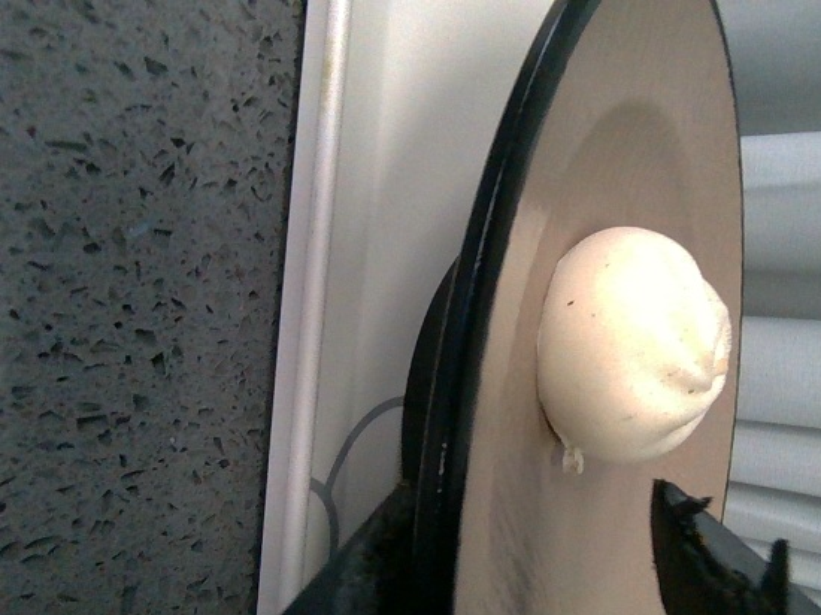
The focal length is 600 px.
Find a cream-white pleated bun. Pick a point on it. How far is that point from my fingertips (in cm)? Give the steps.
Where the fingertips would meet: at (524, 499), depth ≈ 10.0 cm
Cream-white pleated bun: at (635, 335), depth ≈ 12.7 cm
Ahead = object depth − fingertip depth = 12.7 − 10.0 = 2.7 cm
Right of the fingertips ≈ 2.6 cm
Down from the fingertips ≈ -2.9 cm
Total distance = √(ahead² + right² + down²) = √(2.7² + 2.6² + (-2.9)²) = 4.7 cm
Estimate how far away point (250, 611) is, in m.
0.106
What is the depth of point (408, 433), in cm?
13.1
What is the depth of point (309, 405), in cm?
10.3
